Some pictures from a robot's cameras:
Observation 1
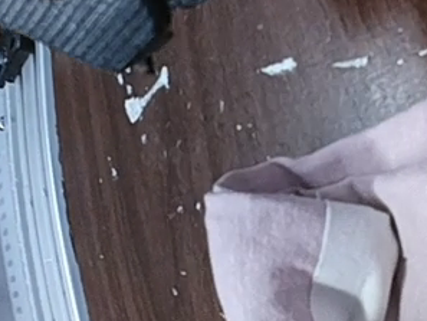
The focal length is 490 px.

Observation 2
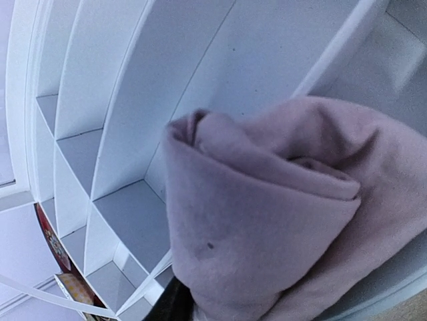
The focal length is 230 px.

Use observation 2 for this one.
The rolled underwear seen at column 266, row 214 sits 5.7 centimetres from the camera.
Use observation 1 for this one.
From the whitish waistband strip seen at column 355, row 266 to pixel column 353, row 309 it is 1.0 centimetres.
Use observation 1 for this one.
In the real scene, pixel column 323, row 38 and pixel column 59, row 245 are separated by 19.3 centimetres, point to point.
